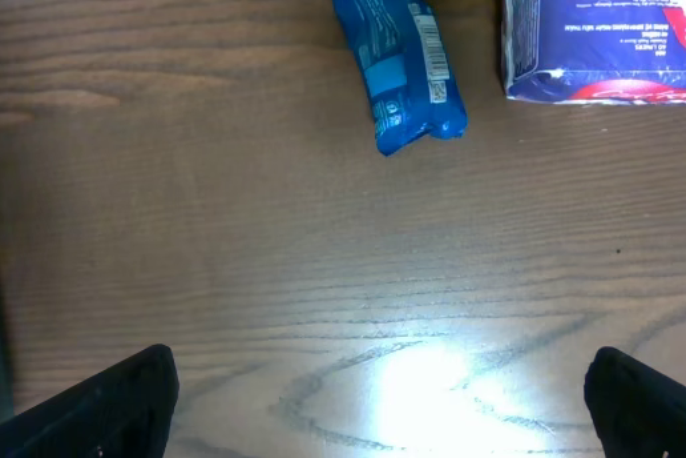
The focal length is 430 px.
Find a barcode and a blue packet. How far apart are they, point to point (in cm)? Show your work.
Barcode: pixel (430, 33), depth ~ 23.2 cm
Blue packet: pixel (384, 16), depth ~ 23.3 cm
Difference across the image ~ 2.6 cm
Depth difference = 23.3 - 23.2 = 0.1 cm
Distance = sqrt(difference across the image**2 + depth difference**2) = sqrt(2.6**2 + 0.1**2) = 2.6 cm
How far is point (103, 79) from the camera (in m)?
0.274
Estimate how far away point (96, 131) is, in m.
0.276
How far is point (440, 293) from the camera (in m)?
0.274
